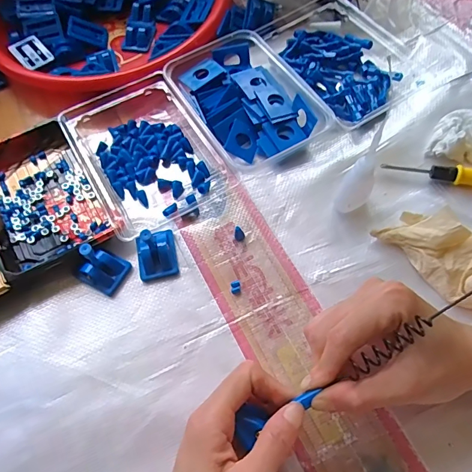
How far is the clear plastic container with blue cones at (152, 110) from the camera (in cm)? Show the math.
Opposite edges: (137, 80), (208, 218)
Real span ~ 15.4 cm
Span in pixels = sqrt((208 - 137)**2 + (218 - 80)**2) = 155 px
Focal length ~ 410 px
Distance from the camera = focal length * real span / span in pixels = 410 * 15.4 / 155 = 40.7 cm
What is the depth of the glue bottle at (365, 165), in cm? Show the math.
Opposite edges: (386, 114), (341, 213)
Real span ~ 8.9 cm
Span in pixels = sqrt((386 - 341)**2 + (213 - 114)**2) = 109 px
Distance from the camera = focal length * real span / span in pixels = 410 * 8.9 / 109 = 33.5 cm
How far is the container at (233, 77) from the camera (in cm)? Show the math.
Opposite edges: (203, 45), (289, 156)
Real span ~ 14.5 cm
Span in pixels = sqrt((289 - 203)**2 + (156 - 45)**2) = 140 px
Distance from the camera = focal length * real span / span in pixels = 410 * 14.5 / 140 = 42.5 cm
